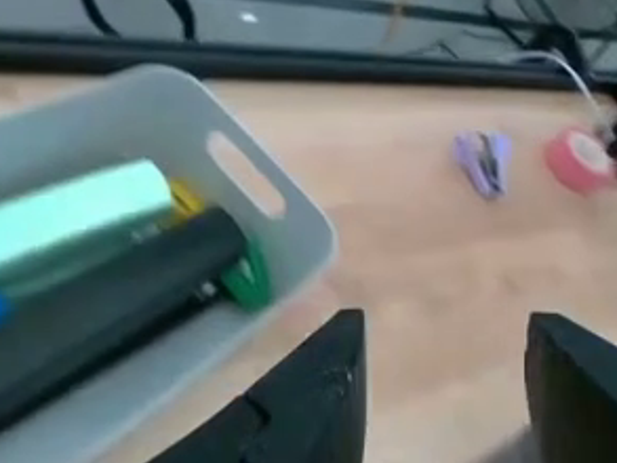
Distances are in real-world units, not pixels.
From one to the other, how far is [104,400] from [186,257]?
0.258 ft

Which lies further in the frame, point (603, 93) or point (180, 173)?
point (603, 93)

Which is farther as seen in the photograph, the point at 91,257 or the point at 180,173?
the point at 180,173

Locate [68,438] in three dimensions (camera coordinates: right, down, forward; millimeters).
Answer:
(-107, 93, 320)

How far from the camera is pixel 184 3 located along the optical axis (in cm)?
154.9

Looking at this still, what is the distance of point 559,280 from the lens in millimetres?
527

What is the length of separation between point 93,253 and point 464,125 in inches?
14.45

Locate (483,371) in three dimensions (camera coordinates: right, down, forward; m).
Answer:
(0.116, 0.092, 0.443)

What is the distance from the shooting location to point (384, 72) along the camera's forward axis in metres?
0.567

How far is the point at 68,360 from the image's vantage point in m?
0.296

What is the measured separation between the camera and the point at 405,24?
2411 mm

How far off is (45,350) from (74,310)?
2.0 cm

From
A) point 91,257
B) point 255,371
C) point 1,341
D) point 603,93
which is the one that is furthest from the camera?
point 603,93

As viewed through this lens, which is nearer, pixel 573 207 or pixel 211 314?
pixel 211 314

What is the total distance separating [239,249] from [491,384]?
20.4 cm

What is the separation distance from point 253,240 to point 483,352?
0.597 feet

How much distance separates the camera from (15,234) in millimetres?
315

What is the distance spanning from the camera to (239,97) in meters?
0.494

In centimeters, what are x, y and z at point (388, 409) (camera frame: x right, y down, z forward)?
(4.8, 10.4, 39.9)

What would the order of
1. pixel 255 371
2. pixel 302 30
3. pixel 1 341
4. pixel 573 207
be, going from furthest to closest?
pixel 302 30 > pixel 573 207 > pixel 255 371 > pixel 1 341

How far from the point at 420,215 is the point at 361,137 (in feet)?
0.250

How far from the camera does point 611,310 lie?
0.534 m

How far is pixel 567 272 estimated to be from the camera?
53.7cm
